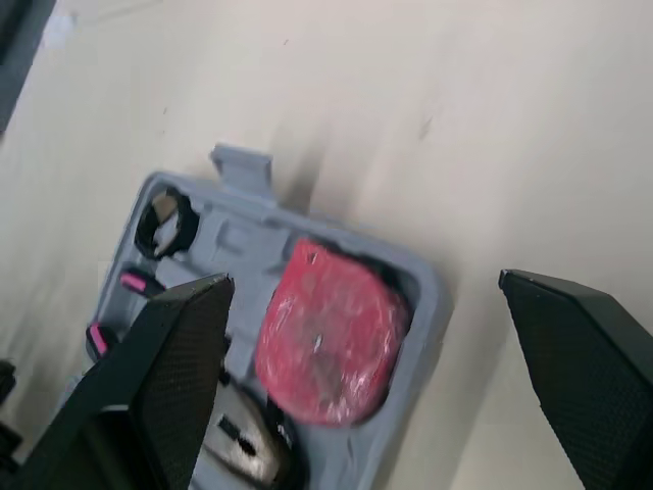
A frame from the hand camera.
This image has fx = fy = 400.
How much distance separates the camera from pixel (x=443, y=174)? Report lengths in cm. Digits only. 14.8
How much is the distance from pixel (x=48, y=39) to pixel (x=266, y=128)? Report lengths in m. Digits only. 0.537
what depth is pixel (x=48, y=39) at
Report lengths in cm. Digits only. 54.9
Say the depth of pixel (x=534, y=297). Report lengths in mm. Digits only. 87
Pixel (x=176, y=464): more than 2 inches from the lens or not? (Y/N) Y
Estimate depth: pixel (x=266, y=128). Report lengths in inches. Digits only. 8.4
